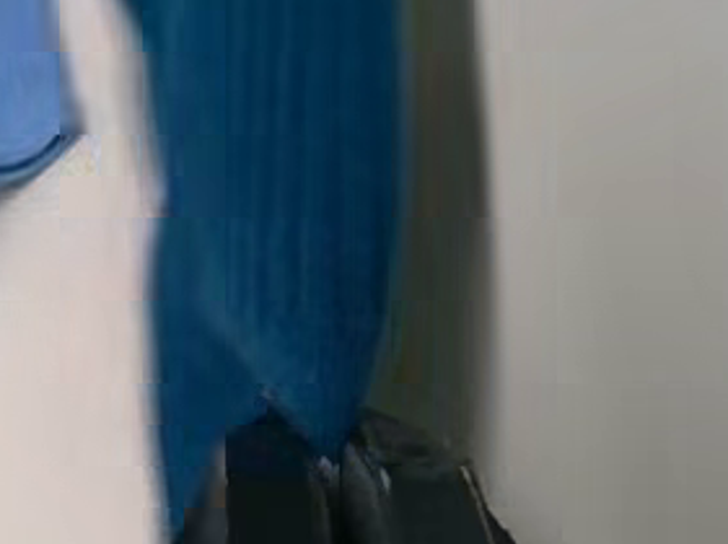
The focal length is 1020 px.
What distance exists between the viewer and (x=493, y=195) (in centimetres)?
14.2

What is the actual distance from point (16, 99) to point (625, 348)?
16.2cm

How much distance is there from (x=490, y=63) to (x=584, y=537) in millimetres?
72

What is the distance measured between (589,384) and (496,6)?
0.065 metres

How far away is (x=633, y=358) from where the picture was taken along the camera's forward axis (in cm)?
11.9

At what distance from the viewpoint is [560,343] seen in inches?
4.91

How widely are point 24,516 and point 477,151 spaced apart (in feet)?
0.310

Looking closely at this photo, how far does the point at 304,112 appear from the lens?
4.34 inches

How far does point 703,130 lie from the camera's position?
0.423 feet

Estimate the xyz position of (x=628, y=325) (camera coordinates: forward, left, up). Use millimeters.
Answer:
(121, -29, -6)

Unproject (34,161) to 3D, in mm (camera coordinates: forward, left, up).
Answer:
(217, 71, 24)

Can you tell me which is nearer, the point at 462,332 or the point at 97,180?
the point at 462,332

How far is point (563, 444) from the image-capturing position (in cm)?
11.8

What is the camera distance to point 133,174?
0.195 meters

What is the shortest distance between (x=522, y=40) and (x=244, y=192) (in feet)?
0.212

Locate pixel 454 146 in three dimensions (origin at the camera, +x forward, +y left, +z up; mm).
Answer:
(150, -12, 18)

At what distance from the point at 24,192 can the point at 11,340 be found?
0.039 meters

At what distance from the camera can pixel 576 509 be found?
4.46 inches

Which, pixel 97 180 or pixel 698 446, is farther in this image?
pixel 97 180

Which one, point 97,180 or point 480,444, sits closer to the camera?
point 480,444

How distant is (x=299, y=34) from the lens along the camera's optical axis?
115 millimetres
